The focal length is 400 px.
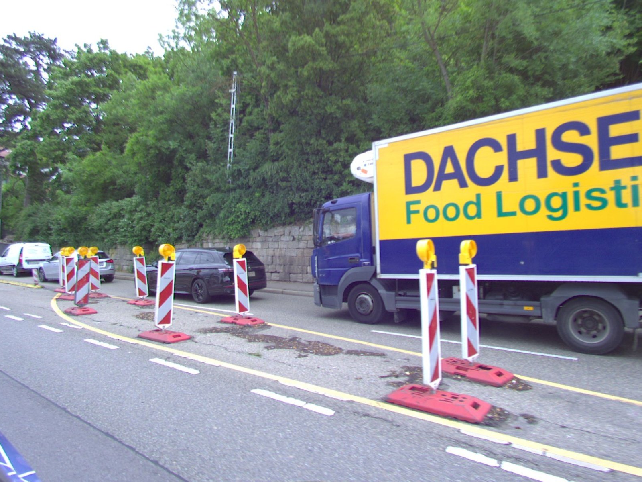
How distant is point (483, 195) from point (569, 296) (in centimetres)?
182

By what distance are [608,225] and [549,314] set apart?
1414 mm

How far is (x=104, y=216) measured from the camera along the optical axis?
2252 centimetres

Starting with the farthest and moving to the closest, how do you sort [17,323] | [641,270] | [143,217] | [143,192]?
1. [143,192]
2. [143,217]
3. [17,323]
4. [641,270]

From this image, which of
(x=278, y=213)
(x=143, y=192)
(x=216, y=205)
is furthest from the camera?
(x=143, y=192)

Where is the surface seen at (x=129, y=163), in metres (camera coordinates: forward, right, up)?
(26.19, -12.71, 4.97)

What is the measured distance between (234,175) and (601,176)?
43.6 feet

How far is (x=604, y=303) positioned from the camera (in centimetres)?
546

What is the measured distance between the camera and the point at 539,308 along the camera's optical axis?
5972mm

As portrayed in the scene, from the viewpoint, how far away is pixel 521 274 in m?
6.04

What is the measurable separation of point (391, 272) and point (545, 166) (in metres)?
2.89

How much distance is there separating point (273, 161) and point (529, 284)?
41.5 ft

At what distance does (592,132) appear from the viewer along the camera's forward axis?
5430 millimetres

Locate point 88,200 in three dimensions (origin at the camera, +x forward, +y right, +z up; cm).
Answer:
(2572, -1518, 259)

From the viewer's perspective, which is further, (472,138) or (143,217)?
(143,217)

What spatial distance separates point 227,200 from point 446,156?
11349 mm

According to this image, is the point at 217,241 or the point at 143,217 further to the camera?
the point at 143,217

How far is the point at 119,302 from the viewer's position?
36.7ft

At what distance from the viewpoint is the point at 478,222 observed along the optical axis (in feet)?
20.7

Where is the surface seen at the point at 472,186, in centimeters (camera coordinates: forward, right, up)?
(635, 237, 84)

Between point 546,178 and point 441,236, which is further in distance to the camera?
point 441,236

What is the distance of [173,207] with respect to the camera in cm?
2167

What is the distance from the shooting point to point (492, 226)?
6.16 meters
